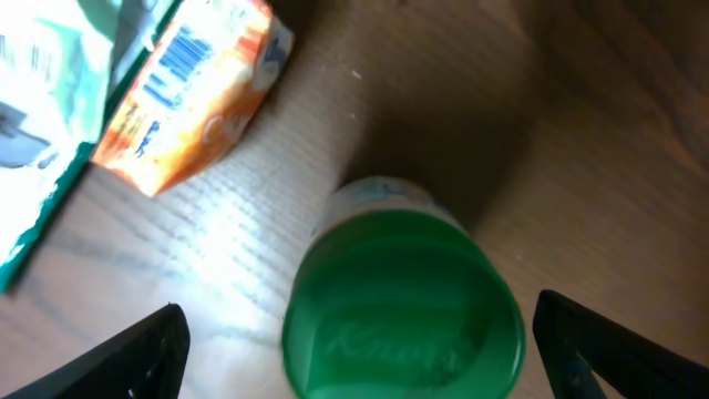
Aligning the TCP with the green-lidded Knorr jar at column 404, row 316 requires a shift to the right.
